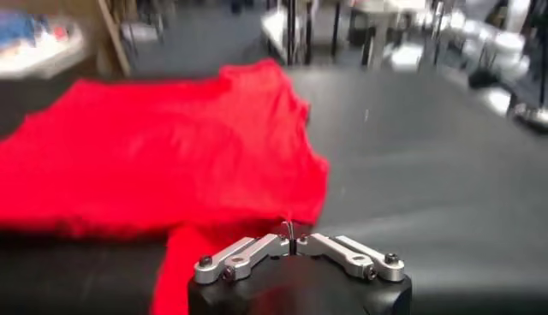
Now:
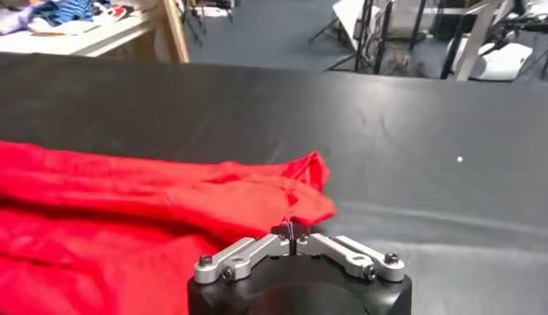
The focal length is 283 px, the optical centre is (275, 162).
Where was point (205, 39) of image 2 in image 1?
[137, 61]
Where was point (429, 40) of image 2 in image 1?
[347, 47]
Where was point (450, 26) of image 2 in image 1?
[361, 35]
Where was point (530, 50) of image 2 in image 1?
[422, 48]
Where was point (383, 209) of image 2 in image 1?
[323, 146]
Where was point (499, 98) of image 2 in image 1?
[391, 75]
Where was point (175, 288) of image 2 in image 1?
[198, 202]
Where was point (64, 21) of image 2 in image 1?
[6, 42]
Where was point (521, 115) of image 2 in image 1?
[404, 84]
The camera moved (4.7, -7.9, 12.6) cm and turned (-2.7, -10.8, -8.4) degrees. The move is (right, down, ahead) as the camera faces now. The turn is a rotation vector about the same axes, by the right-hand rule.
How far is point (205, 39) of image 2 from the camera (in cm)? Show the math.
Match in image 1: (137, 61)
Lens distortion: small
Without the rotation = (137, 61) rotated by (2.7, 10.8, 8.4) degrees = (212, 38)
Shift in x = 212 − 205 = 7 px, too small to triangulate
Depth by eye ≈ 339.1 cm
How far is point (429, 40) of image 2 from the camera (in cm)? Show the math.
Match in image 1: (347, 47)
Lens distortion: small
Without the rotation = (347, 47) rotated by (2.7, 10.8, 8.4) degrees = (429, 39)
Shift in y = 39 − 40 = -1 px, too small to triangulate
Depth by eye ≈ 307.8 cm
